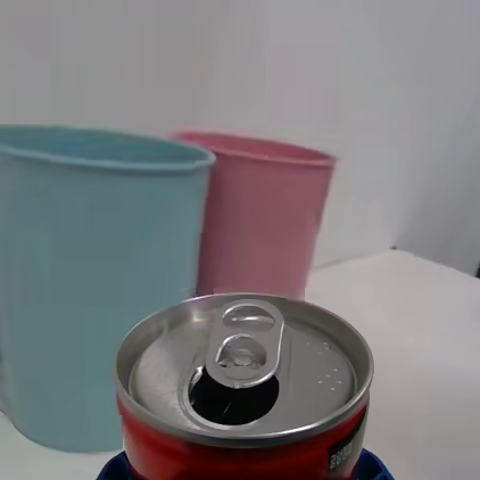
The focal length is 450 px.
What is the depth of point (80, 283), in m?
0.278
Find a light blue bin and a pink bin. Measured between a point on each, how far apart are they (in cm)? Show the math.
Light blue bin: pixel (74, 243), depth ≈ 26.5 cm
Pink bin: pixel (262, 216), depth ≈ 39.2 cm
Difference in the image plane ≈ 12.3 cm
Depth difference = 39.2 − 26.5 = 12.7 cm
Distance = √(difference in the image plane² + depth difference²) = √(12.3² + 12.7²) = 17.7 cm
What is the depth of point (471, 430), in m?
0.440
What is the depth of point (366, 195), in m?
0.806
